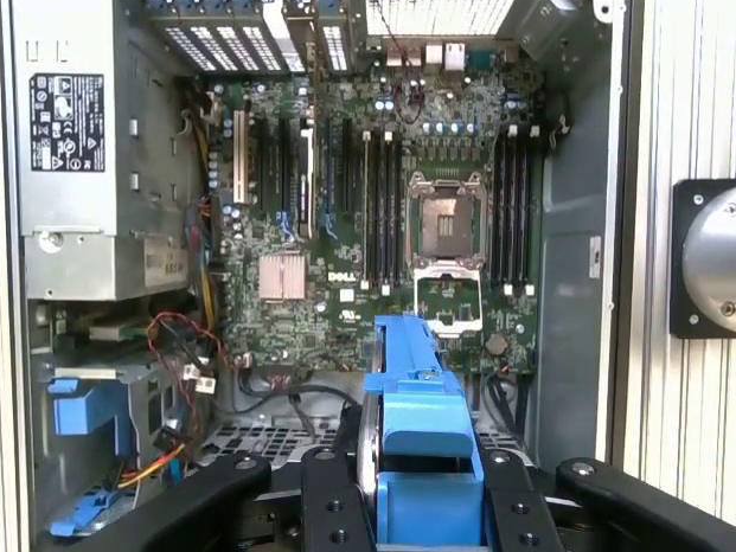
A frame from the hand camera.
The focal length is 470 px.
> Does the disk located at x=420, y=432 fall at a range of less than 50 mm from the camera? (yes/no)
no
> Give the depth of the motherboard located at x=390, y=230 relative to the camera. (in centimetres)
Looks like 45.5 cm.
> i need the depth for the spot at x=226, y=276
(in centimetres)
Close to 46.1 cm.
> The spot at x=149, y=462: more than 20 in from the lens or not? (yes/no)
no
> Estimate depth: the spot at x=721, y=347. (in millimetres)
Its depth is about 486 mm.
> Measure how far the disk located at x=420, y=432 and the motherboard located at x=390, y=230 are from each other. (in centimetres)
I get 36.4 cm.
